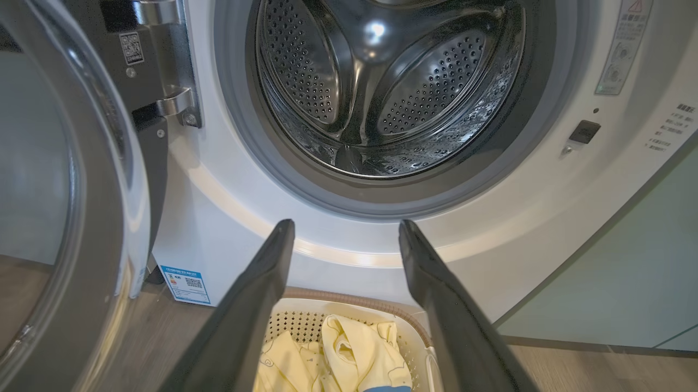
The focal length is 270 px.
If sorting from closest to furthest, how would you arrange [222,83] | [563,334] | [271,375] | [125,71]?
[125,71], [222,83], [271,375], [563,334]

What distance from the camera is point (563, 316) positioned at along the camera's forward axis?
17.97 inches

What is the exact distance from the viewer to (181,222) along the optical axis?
357 millimetres

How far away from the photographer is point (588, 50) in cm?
21.2

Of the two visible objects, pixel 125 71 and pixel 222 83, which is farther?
pixel 222 83

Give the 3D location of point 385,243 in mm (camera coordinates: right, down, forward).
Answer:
(55, 76, 380)

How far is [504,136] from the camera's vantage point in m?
0.280

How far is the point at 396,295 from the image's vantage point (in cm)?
43.2

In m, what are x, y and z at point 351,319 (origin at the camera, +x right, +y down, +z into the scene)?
(0.007, 0.205, 0.423)

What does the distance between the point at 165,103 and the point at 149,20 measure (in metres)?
0.064

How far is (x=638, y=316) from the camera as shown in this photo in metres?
0.456

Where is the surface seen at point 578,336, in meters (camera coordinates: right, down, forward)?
(0.466, 0.295, 0.511)

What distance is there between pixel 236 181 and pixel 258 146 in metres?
0.063

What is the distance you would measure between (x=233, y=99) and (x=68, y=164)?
0.448ft

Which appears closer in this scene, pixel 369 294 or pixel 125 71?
pixel 125 71

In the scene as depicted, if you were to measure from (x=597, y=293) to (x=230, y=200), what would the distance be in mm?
572

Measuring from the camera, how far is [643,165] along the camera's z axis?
25.7 cm

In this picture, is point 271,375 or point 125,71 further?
point 271,375

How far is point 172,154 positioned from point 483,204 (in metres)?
0.363

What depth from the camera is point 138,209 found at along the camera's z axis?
0.456 feet

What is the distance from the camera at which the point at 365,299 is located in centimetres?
44.3

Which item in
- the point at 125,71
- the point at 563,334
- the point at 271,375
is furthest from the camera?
the point at 563,334

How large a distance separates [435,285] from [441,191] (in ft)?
0.872
